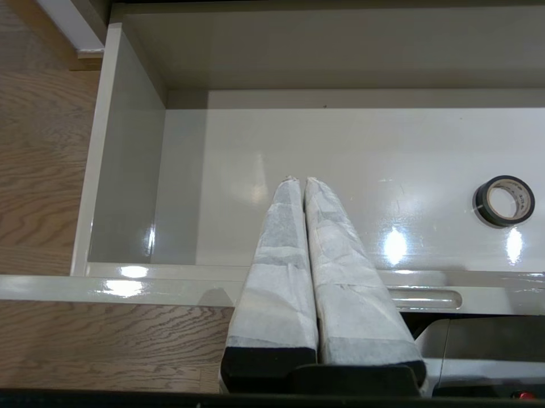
| additional distance the spot at pixel (159, 370) beyond the spot at pixel (324, 71) | 33 centimetres |
| lens-to-spot at pixel (12, 97) distance | 106 centimetres |
| range the spot at pixel (31, 75) to the spot at pixel (324, 71) | 99 centimetres |
| depth reading for the spot at pixel (34, 214) | 96 centimetres |
| the spot at pixel (53, 260) depth (from camera) | 92 centimetres |
| farther from camera (the spot at pixel (31, 75) vs the spot at pixel (205, 242)) | the spot at pixel (31, 75) |
